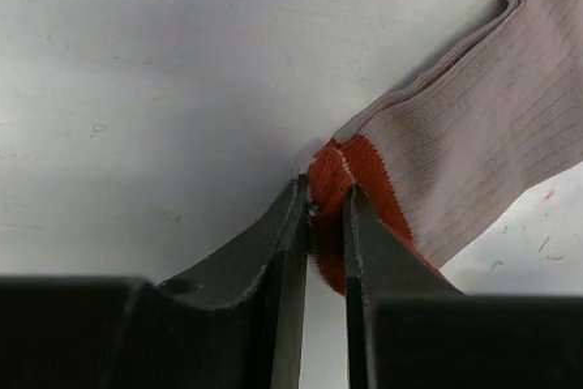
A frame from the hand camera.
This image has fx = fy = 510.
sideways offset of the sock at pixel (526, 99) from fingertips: Right 72 millimetres
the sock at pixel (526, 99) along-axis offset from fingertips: 51 millimetres
